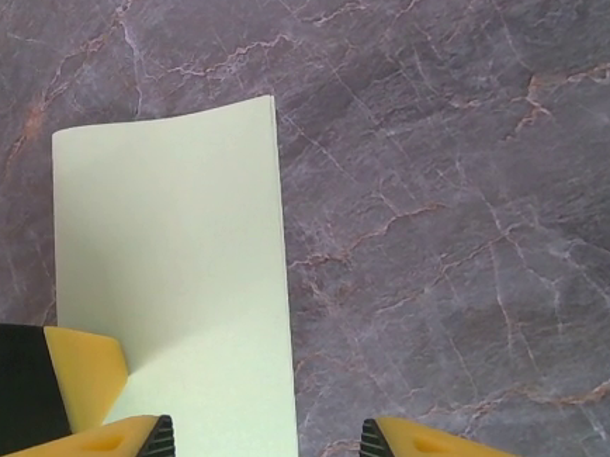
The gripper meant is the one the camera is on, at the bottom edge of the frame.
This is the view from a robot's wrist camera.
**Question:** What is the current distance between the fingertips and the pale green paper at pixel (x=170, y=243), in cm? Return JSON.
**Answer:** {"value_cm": 10.9}

